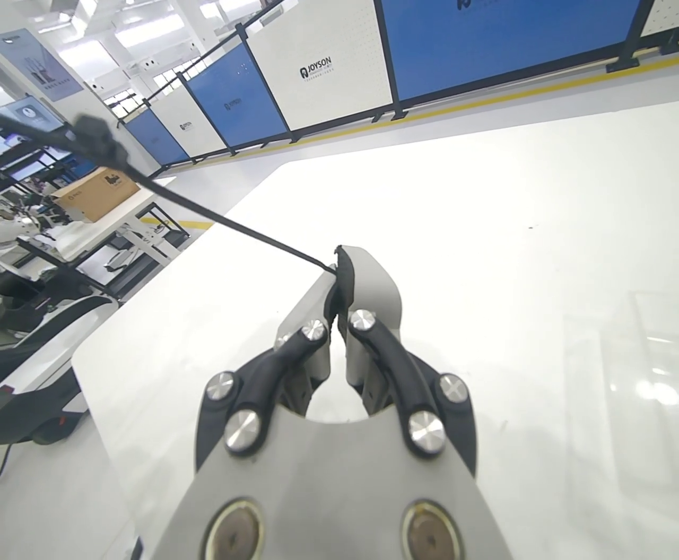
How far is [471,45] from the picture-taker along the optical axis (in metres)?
1.63

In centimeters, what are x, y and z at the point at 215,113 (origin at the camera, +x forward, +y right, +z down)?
(280.6, -152.9, -186.2)

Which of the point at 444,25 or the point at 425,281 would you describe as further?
the point at 444,25

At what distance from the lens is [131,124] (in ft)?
11.22

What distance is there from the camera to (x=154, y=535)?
6.78 inches

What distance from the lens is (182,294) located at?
37.9cm

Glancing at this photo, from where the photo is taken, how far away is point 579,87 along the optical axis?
138.4cm

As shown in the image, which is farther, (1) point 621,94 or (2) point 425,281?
(1) point 621,94

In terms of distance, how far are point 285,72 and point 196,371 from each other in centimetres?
283.0

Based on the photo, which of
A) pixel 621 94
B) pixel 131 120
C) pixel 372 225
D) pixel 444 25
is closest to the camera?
pixel 372 225

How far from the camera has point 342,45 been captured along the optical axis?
192.6cm

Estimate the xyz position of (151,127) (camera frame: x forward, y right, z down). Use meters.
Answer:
(3.313, -2.714, -2.014)

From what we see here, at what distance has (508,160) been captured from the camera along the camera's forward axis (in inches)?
11.81

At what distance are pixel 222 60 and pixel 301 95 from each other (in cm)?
85.9

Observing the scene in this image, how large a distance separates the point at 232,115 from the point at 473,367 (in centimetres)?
346.3

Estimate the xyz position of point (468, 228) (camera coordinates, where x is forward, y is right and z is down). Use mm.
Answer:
(257, 134, -44)

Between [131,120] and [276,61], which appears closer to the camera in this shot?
[276,61]

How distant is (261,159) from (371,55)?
139.9 cm

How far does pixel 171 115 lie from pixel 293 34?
6.792 ft

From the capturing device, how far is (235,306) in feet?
1.03

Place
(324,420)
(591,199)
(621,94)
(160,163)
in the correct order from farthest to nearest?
(160,163) > (621,94) > (591,199) > (324,420)

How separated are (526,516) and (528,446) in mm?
32

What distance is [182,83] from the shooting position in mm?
2649
